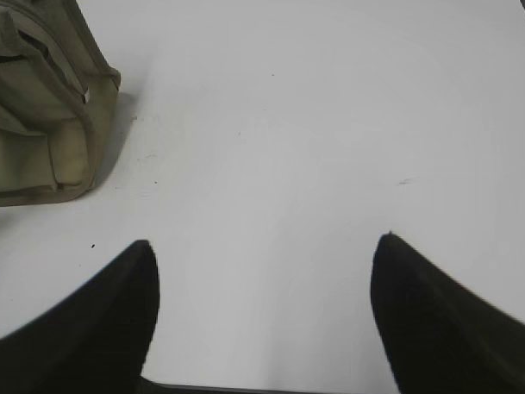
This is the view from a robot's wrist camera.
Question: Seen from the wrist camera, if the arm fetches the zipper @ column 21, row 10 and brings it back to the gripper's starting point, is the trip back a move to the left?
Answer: no

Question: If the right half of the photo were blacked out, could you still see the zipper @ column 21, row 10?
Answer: yes

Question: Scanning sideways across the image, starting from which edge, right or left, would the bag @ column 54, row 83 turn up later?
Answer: right

